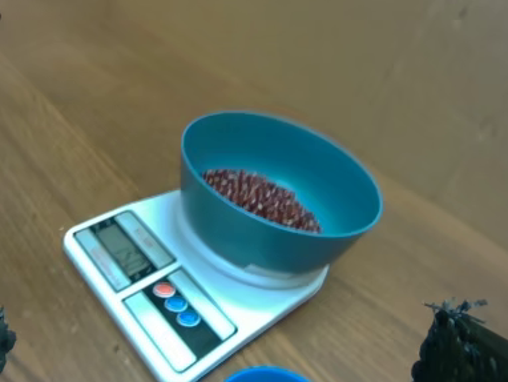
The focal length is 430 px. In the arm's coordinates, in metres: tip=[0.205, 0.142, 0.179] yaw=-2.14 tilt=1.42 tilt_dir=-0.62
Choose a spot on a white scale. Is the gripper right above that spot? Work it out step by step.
White scale: pixel (192, 306)
Going straight down, the gripper lands: below the image
Error right in the image ≈ 0.032 m
Error up in the image ≈ 0.147 m
Image right, in the arm's axes = (cos(yaw), sin(yaw)) = (cos(-2.14), sin(-2.14)) = (-0.539, -0.842)
Image up, in the arm's axes = (-sin(yaw), cos(yaw)) = (0.842, -0.539)
Move = error right * image right + error up * image up = 0.032 * (-0.539, -0.842) + 0.147 * (0.842, -0.539) = (0.107, -0.106) m
Target = tip + move = (0.205, 0.142) + (0.107, -0.106) = (0.312, 0.036) m
Length of the move = sqrt(0.107^2 + (-0.106)^2) = 0.151 m
Lined up (within 0.02 m)? 0.151 >= 0.02, so no
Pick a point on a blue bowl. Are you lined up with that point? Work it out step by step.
Blue bowl: pixel (233, 140)
Going straight down, the gripper lands: below the image
Error right in the image ≈ 0.047 m
Error up in the image ≈ 0.302 m
Image right, in the arm's axes = (cos(yaw), sin(yaw)) = (cos(-2.14), sin(-2.14)) = (-0.539, -0.842)
Image up, in the arm's axes = (-sin(yaw), cos(yaw)) = (0.842, -0.539)
Move = error right * image right + error up * image up = 0.047 * (-0.539, -0.842) + 0.302 * (0.842, -0.539) = (0.229, -0.202) m
Target = tip + move = (0.205, 0.142) + (0.229, -0.202) = (0.434, -0.060) m
Length of the move = sqrt(0.229^2 + (-0.202)^2) = 0.305 m
Lined up (within 0.02 m)? 0.305 >= 0.02, so no
